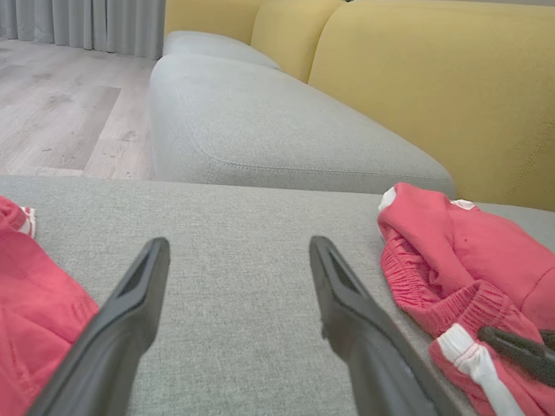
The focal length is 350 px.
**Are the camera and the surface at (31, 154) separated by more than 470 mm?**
Yep.

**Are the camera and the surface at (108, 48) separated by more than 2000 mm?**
Yep.

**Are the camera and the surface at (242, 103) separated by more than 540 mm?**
Yep.

